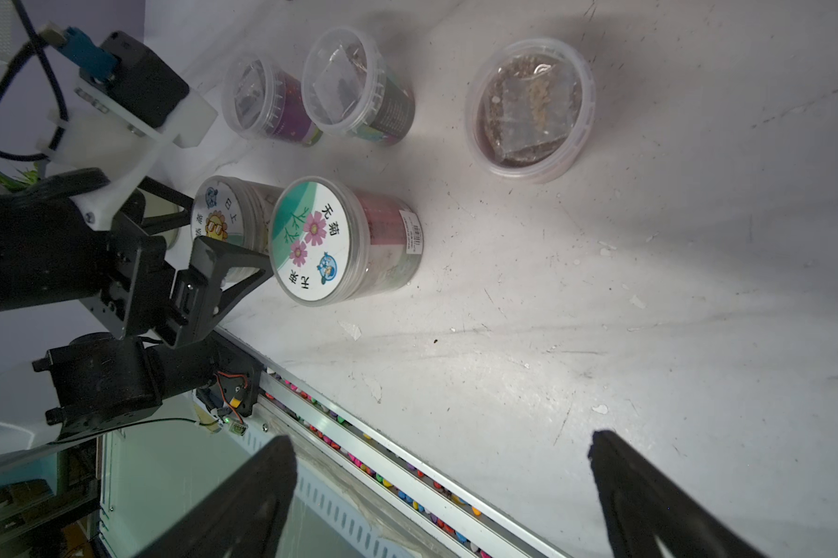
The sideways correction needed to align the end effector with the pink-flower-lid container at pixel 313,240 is 3.4 in to the left.
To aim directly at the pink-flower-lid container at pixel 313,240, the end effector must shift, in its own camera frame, up.
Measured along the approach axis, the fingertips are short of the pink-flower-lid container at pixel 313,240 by 5.3 in.
